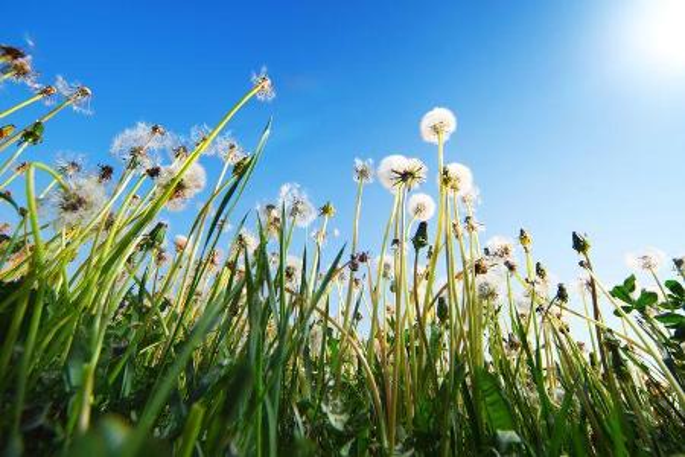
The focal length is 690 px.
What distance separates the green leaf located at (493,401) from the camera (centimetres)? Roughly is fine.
In this image, the depth of the green leaf located at (493,401) is roughly 57 cm.

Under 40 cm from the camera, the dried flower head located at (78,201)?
No

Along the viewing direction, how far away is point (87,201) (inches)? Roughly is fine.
Point (87,201) sits 21 in from the camera.

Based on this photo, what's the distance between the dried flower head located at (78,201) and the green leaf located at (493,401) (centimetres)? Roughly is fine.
The distance from the dried flower head located at (78,201) to the green leaf located at (493,401) is 37 cm.

